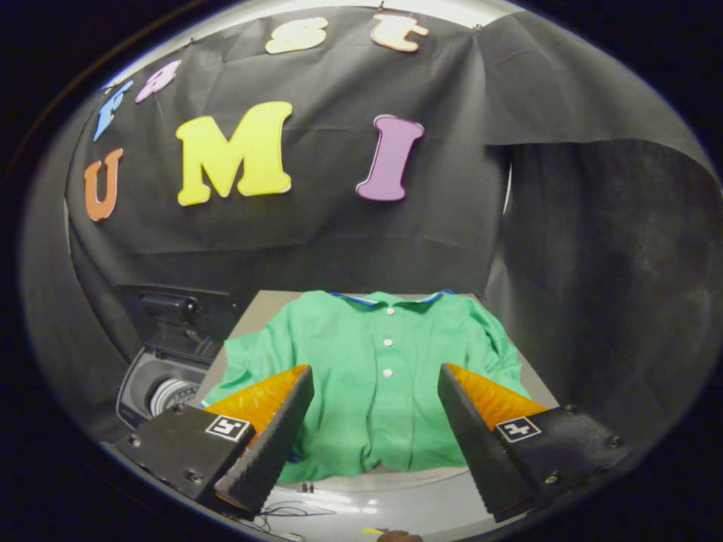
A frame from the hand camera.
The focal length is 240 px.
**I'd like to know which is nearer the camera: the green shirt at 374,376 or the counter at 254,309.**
the green shirt

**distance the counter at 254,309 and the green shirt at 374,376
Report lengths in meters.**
0.239 m

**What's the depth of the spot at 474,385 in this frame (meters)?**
0.107 m

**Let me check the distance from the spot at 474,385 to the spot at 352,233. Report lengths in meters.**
0.619 m

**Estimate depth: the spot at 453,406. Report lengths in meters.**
0.101 m

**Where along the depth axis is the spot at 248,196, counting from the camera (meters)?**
0.590 m

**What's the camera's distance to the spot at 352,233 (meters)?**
0.688 m

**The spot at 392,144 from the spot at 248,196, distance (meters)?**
0.425 m

